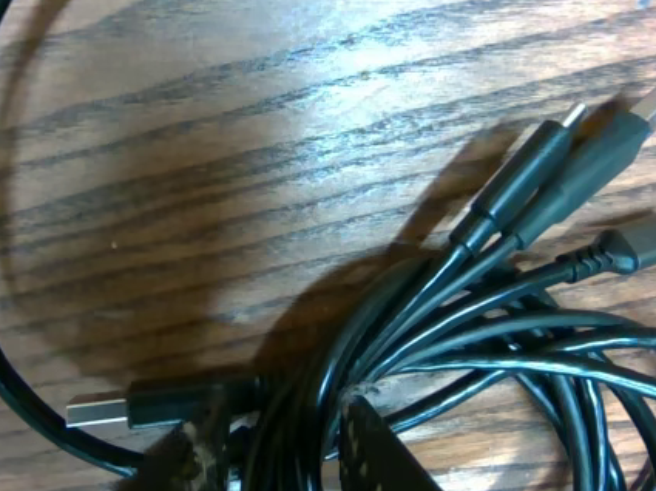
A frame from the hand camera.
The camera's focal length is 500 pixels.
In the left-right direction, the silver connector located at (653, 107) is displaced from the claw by 9 cm right.
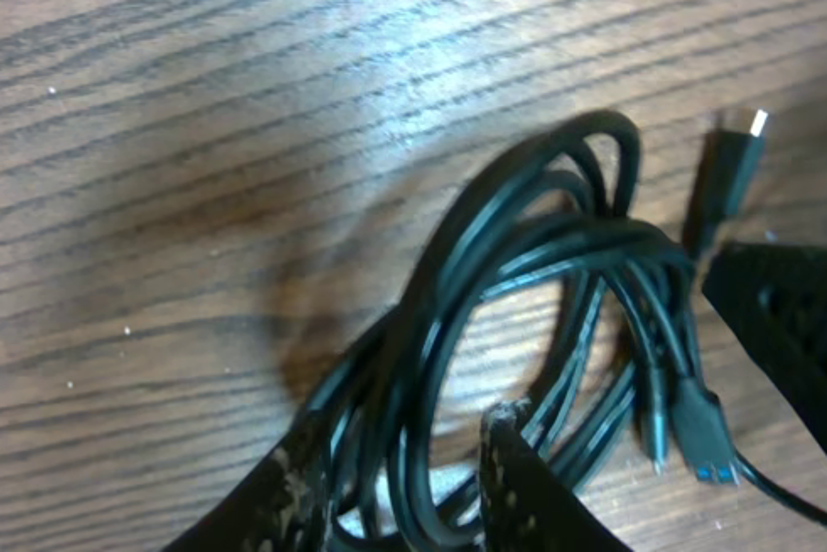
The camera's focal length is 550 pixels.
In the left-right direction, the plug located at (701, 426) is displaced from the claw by 9 cm right.
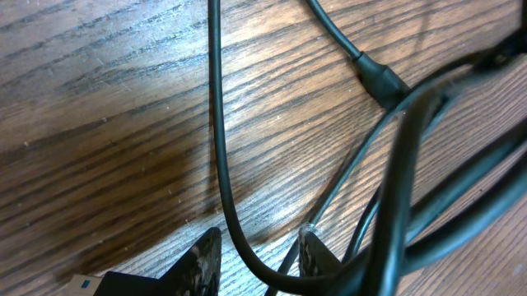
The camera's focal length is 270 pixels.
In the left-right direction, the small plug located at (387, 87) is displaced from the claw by 6 cm right.
